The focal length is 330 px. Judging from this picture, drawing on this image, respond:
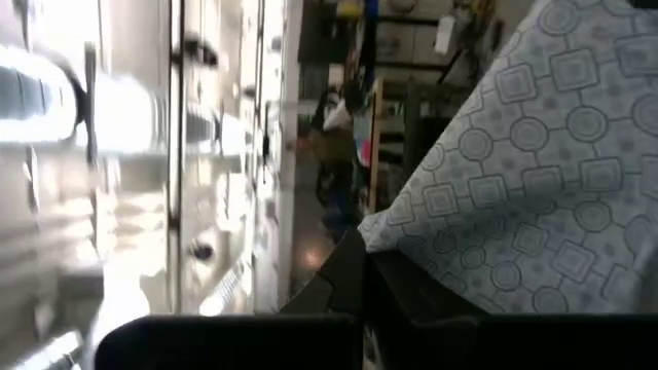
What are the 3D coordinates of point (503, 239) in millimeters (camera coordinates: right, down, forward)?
(48, 15, 94)

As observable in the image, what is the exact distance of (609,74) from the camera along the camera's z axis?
8.6 centimetres

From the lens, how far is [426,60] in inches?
130.16

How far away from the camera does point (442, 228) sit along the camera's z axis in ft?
0.30

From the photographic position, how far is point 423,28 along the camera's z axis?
3.30 meters

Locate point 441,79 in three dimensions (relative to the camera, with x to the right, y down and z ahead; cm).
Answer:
(104.6, -102.8, 316.1)

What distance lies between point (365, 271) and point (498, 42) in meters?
3.00

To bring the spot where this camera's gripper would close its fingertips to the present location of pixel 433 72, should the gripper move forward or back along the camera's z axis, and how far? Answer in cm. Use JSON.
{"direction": "forward", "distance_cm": 310.0}

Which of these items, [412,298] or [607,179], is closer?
[412,298]

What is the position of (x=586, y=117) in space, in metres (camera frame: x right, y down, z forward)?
(0.068, -0.019, 0.087)

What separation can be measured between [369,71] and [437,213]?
10.653 ft

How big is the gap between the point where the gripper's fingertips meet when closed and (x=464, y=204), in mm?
36

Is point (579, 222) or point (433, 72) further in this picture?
point (433, 72)

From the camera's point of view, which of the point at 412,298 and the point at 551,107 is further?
the point at 551,107

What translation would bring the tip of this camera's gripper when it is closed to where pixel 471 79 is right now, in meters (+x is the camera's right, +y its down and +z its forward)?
(1.180, -0.939, 2.713)

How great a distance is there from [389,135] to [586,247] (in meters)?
2.89

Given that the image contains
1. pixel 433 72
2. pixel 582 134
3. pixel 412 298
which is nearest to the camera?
pixel 412 298

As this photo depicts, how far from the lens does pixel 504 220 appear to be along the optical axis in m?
0.09

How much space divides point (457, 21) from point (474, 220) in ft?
10.95

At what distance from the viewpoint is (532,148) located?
8.8 centimetres

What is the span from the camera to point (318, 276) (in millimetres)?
74

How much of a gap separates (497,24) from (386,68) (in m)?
1.04

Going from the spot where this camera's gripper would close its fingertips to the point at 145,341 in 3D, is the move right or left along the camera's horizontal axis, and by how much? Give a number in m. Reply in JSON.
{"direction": "left", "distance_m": 0.030}

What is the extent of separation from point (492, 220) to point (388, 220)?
0.03 meters

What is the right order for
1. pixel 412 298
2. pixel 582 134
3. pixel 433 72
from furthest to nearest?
pixel 433 72 > pixel 582 134 > pixel 412 298

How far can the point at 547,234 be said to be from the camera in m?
0.09

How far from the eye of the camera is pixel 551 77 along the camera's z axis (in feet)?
0.29
